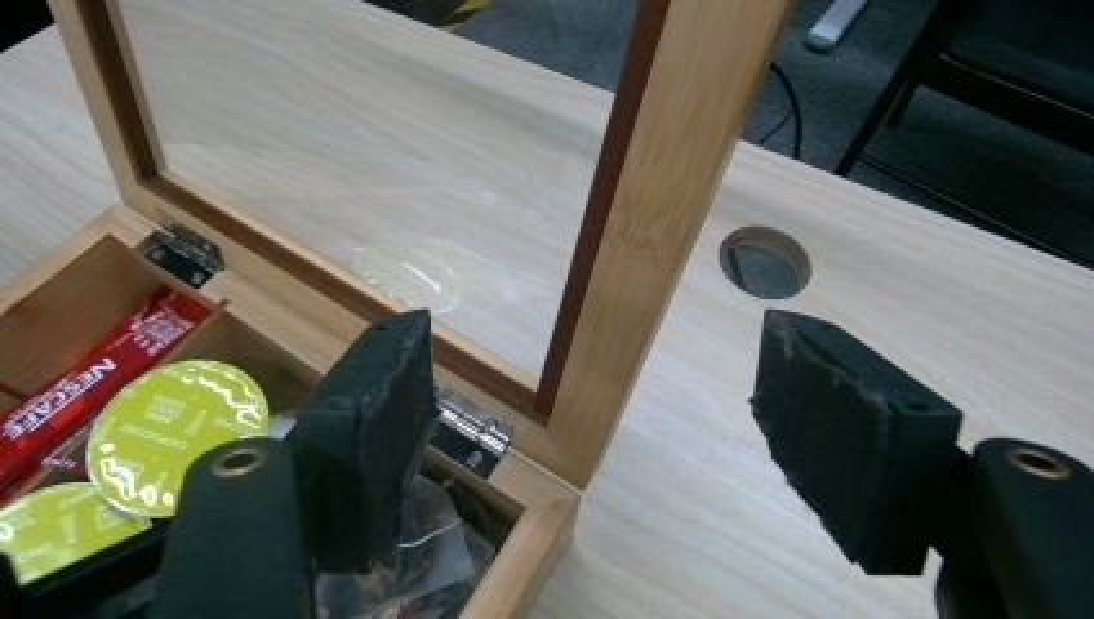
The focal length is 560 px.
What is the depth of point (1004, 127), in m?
1.262
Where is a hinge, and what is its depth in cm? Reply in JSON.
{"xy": [473, 437], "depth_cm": 18.4}
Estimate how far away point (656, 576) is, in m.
0.228
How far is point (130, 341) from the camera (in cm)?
22.5
